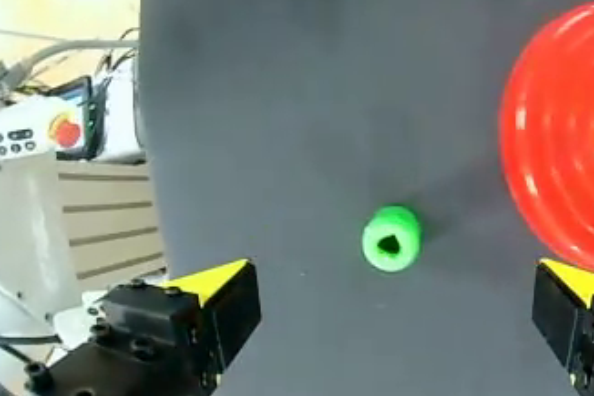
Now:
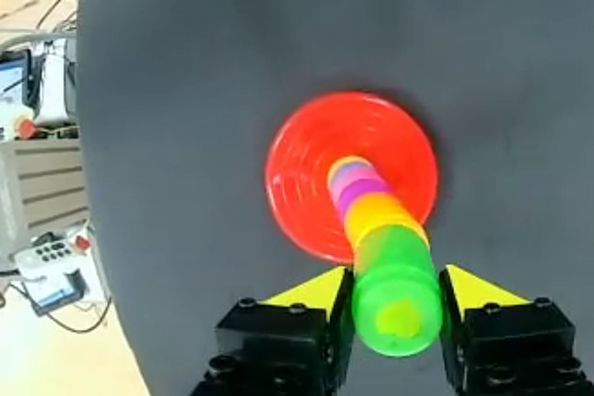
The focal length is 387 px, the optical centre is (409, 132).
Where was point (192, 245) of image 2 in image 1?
[354, 290]
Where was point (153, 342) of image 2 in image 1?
out of view
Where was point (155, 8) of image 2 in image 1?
out of view
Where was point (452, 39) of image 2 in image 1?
out of view
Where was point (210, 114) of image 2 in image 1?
[380, 48]
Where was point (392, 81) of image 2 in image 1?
out of view
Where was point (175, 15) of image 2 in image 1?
out of view
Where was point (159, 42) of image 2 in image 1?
out of view
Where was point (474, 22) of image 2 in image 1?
out of view
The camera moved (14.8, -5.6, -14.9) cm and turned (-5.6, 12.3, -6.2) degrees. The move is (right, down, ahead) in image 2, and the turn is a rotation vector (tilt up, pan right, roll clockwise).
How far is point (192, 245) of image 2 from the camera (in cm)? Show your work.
Match in image 1: (354, 290)
Lens distortion: too large to triangulate
Estimated depth ≈ 35.3 cm
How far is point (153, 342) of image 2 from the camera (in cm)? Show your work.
Match in image 1: out of view, so can't triangulate
Estimated depth ≈ 33.8 cm
